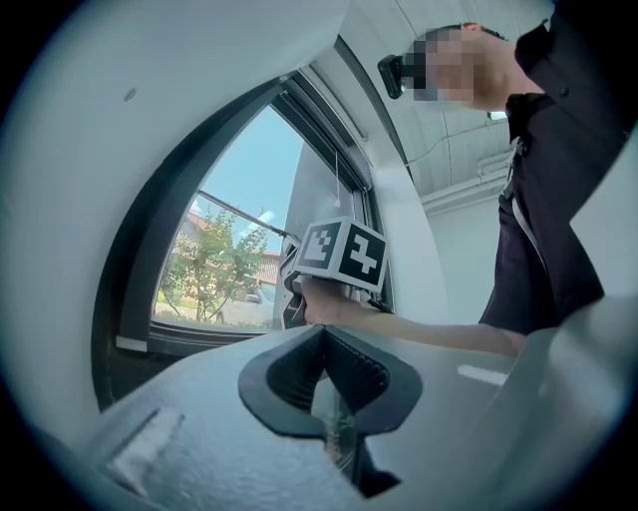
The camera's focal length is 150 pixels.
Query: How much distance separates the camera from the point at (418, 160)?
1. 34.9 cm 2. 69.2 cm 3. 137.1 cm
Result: 3
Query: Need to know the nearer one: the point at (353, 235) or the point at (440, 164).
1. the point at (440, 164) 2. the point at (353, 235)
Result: 2
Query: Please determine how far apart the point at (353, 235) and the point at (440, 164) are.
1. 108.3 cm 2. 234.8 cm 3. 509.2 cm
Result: 2
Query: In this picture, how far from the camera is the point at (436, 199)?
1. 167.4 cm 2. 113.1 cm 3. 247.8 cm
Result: 1
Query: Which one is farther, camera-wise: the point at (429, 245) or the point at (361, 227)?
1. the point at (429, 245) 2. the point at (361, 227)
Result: 1
